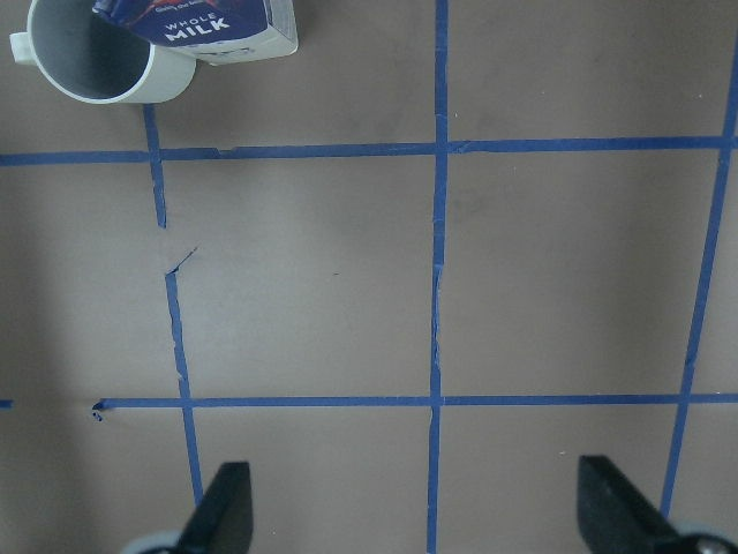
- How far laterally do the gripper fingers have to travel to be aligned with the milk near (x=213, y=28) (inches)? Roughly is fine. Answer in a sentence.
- The sideways correction needed to align the end effector with the milk near (x=213, y=28) is 4 inches left.
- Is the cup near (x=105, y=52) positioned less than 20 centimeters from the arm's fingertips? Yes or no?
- no
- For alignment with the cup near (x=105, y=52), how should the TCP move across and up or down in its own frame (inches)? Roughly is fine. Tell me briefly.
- The gripper should go 9 inches left and 8 inches up.
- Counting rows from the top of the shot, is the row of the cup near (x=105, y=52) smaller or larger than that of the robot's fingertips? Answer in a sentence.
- The row number is smaller for the cup near (x=105, y=52).
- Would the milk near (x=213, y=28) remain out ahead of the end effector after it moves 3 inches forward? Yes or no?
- yes
